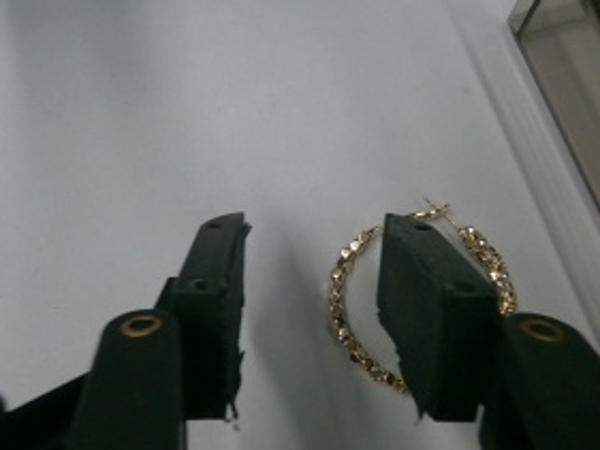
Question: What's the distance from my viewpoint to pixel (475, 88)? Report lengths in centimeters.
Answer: About 13.2 centimetres from the camera.

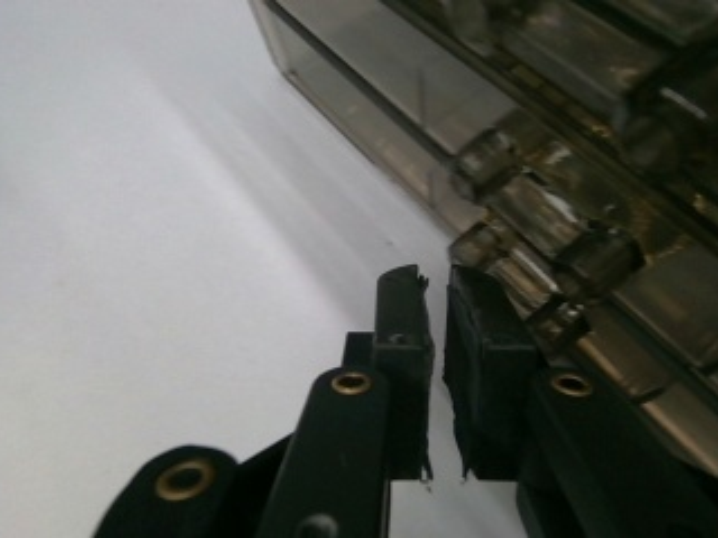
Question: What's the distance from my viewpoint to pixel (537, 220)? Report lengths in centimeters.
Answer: About 8.2 centimetres from the camera.

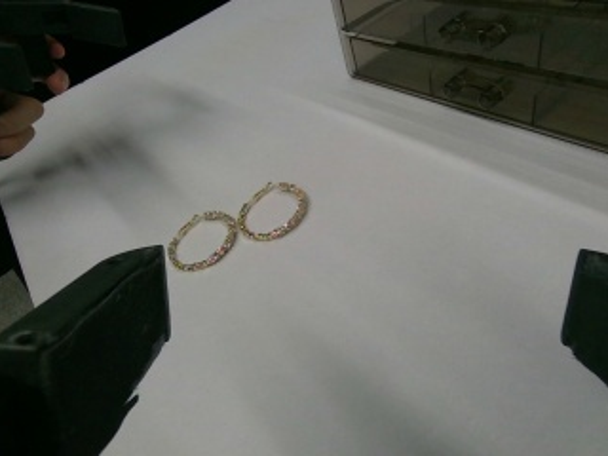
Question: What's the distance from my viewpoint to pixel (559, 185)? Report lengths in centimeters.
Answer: About 19.5 centimetres from the camera.

